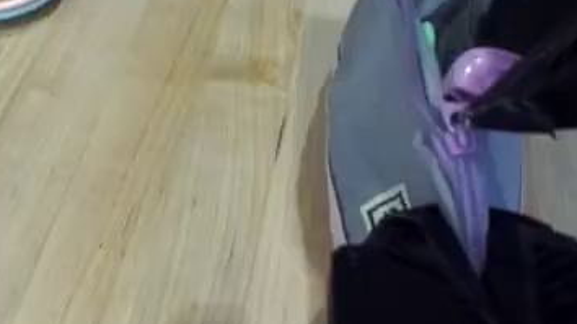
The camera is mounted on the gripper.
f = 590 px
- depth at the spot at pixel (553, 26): 0.159 m
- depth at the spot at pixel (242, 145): 0.304 m
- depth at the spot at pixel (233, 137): 0.307 m
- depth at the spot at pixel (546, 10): 0.165 m
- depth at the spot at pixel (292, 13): 0.366 m
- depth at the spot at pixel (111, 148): 0.297 m
